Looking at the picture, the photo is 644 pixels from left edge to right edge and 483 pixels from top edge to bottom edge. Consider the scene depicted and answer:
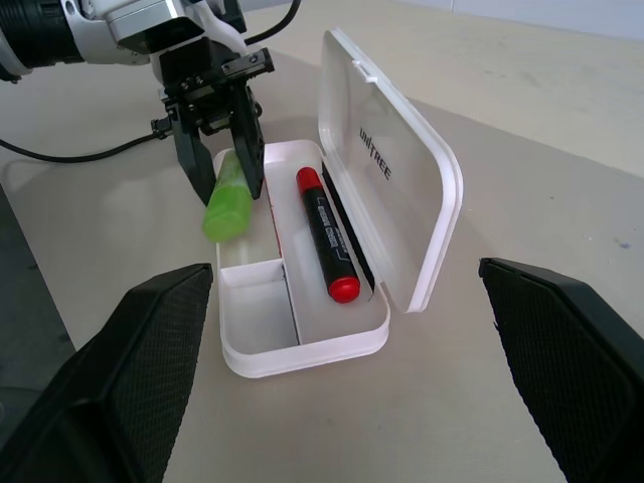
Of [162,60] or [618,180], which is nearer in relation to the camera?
[162,60]

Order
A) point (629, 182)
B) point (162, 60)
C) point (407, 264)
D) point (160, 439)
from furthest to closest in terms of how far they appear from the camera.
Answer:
point (629, 182)
point (162, 60)
point (407, 264)
point (160, 439)

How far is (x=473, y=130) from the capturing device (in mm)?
386

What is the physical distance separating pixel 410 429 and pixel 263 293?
0.108 metres

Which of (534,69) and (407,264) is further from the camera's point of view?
(534,69)

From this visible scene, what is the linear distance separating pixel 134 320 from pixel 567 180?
348 mm

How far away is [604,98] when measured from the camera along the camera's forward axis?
1.440 feet

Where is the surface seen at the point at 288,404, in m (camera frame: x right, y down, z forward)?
(-0.013, 0.076, 0.185)

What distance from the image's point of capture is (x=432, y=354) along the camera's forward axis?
0.201 m

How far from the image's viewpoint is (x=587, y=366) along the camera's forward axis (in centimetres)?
6.3

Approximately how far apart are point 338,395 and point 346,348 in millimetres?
23

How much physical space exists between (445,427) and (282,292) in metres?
0.111

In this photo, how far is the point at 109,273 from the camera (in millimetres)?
251

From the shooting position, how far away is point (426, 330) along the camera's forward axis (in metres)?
0.213

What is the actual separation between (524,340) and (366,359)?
127 millimetres

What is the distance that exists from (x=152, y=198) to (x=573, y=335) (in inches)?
11.90

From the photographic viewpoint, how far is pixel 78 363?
59 millimetres

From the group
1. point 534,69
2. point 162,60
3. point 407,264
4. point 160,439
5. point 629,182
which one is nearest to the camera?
point 160,439

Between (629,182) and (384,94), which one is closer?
(384,94)

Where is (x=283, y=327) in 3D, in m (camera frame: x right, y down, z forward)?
(-0.018, 0.047, 0.216)

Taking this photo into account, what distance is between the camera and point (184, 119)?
0.860ft

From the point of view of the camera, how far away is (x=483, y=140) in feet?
1.212

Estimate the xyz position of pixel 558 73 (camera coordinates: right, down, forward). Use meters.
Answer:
(0.309, -0.214, 0.498)
